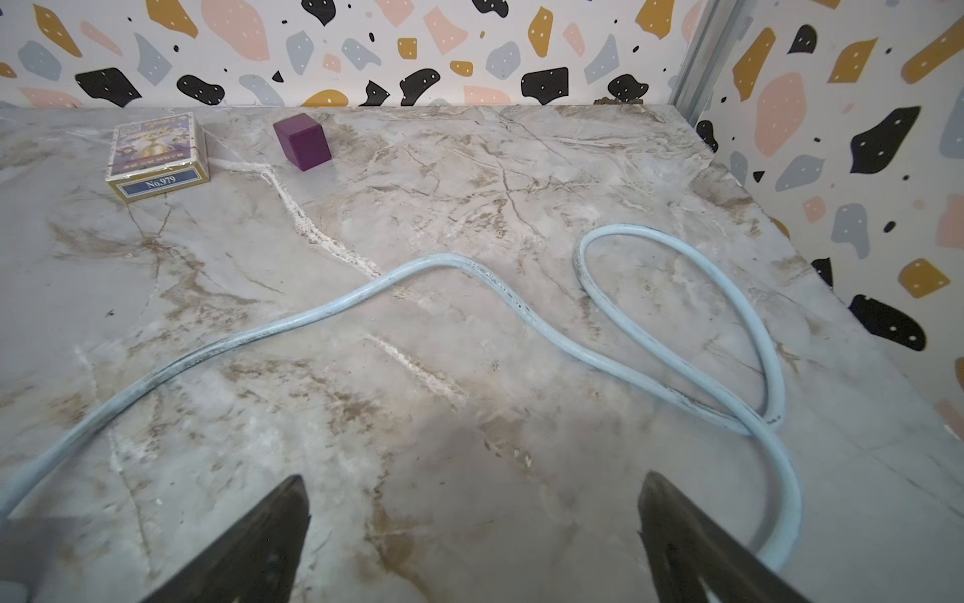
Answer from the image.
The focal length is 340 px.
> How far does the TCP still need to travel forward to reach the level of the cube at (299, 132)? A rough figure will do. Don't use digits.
two hundred thirty-five millimetres
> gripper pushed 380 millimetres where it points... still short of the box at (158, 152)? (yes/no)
no
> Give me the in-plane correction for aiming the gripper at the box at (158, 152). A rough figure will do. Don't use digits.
two hundred fifty-four millimetres to the left; sixty-six millimetres up
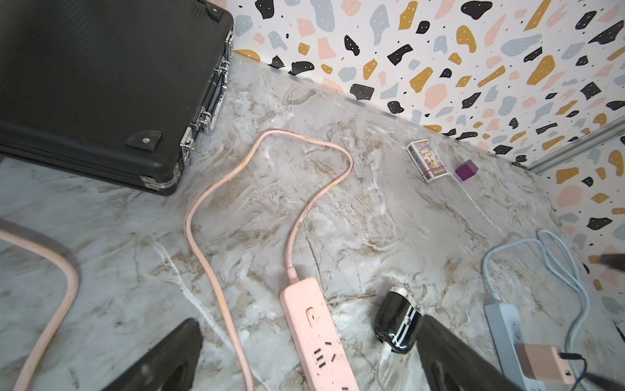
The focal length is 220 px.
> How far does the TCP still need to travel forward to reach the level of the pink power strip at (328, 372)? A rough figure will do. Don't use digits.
sixty-three millimetres
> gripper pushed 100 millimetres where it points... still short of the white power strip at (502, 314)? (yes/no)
yes
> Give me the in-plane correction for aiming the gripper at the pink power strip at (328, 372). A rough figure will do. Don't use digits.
twenty millimetres to the right; one hundred fifty-four millimetres down
